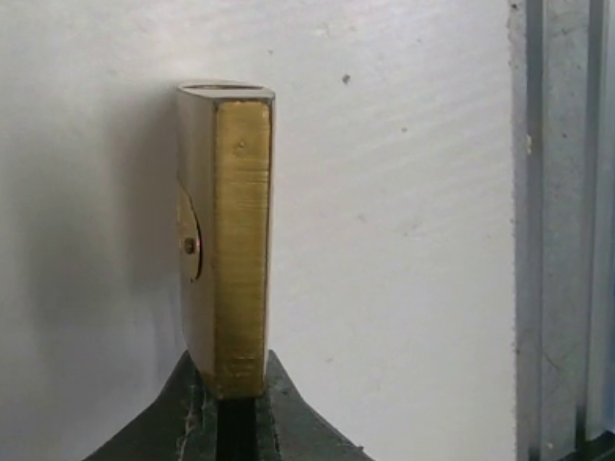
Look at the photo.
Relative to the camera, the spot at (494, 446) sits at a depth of 0.254 m.
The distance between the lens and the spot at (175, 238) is 0.160 m.
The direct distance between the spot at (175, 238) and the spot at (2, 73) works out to 0.057 m.
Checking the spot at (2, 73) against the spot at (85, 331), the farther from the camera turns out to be the spot at (85, 331).
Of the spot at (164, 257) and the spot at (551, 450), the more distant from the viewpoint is the spot at (551, 450).
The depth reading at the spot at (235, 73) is 0.160 m.
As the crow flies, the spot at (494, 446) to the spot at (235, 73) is 0.185 m.
